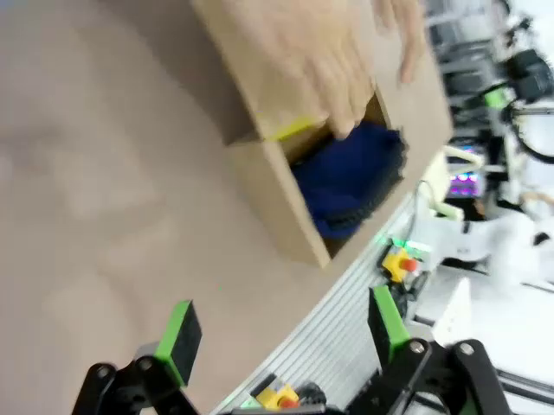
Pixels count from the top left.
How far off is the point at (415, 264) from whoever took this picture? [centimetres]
about 81.3 centimetres
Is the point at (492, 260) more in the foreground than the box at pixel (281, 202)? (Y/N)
N
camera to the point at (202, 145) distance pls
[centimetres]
about 36.2 centimetres
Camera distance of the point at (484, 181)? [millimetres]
about 2318 millimetres
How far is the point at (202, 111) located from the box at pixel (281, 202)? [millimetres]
about 146 millimetres
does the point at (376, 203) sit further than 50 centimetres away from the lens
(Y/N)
N
